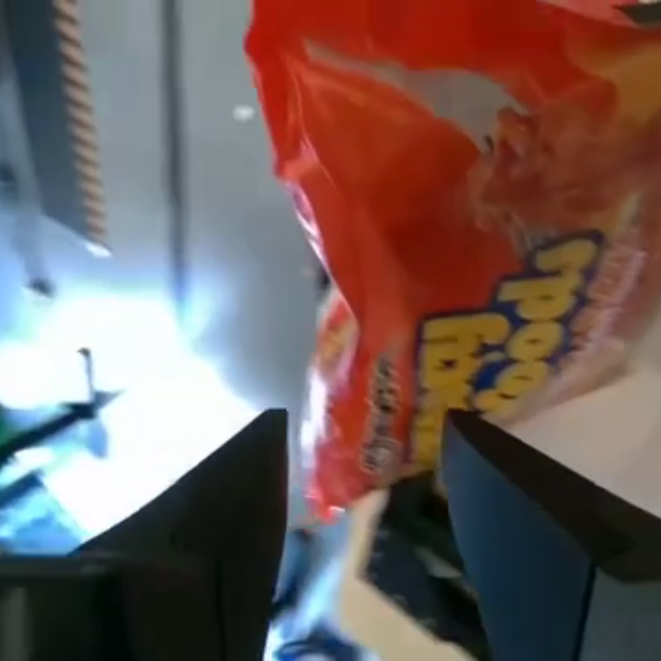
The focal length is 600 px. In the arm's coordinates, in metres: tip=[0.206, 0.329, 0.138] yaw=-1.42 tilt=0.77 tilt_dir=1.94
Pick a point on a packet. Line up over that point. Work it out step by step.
Packet: at (500, 239)
Going straight down, the gripper lands at: (467, 371)
Gap right in the picture ≈ 0.005 m
Gap up in the picture ≈ 0.032 m
Picture right, in the arm's axes = (cos(yaw), sin(yaw)) = (cos(-1.42), sin(-1.42)) = (0.150, -0.989)
Picture up, in the arm's axes = (-sin(yaw), cos(yaw)) = (0.989, 0.150)
Move = gap right × picture right + gap up × picture up = 0.005 × (0.150, -0.989) + 0.032 × (0.989, 0.150) = (0.032, 0.000) m
Target = tip + move = (0.206, 0.329) + (0.032, 0.000) = (0.238, 0.329) m
Length of the move = √(0.032² + 0.000²) = 0.032 m
Already lined up (within 0.02 m)? 0.032 ≥ 0.02, so no
